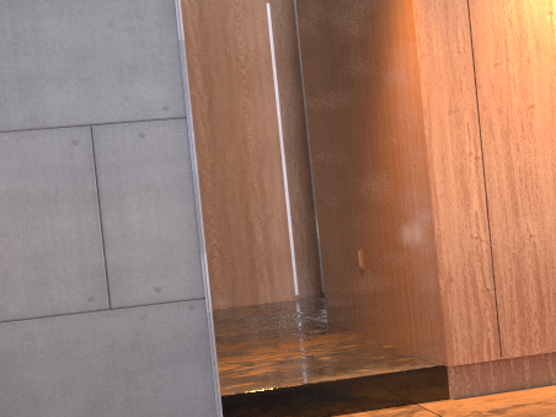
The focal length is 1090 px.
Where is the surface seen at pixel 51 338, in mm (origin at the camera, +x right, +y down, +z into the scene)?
(-842, 486, 4097)

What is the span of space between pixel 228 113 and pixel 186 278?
5.13m

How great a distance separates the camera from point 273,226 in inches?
365

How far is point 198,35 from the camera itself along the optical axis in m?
9.18

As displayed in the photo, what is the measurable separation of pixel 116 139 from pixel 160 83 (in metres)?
0.27

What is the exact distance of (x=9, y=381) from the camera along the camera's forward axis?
13.3 feet

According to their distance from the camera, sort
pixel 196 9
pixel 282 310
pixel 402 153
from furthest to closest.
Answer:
pixel 196 9 > pixel 282 310 > pixel 402 153

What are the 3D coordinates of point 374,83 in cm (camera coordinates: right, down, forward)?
(50, -65, 561)

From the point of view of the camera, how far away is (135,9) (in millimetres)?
4176

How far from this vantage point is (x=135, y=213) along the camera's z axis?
416 cm

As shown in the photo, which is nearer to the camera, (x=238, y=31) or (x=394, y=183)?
(x=394, y=183)

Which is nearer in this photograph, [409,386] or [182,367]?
[182,367]

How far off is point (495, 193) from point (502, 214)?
0.34 feet

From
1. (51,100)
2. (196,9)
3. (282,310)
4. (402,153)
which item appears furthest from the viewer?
(196,9)

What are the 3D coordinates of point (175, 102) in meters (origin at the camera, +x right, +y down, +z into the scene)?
(-0.39, -0.40, 4.20)

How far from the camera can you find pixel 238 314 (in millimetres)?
8501

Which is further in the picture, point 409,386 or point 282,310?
point 282,310

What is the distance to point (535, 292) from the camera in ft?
16.3

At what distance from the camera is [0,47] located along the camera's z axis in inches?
161

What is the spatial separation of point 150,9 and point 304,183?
5206mm

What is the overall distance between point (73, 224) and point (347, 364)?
1.74 m

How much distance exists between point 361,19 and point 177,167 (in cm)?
194

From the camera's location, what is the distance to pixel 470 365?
4.97 metres
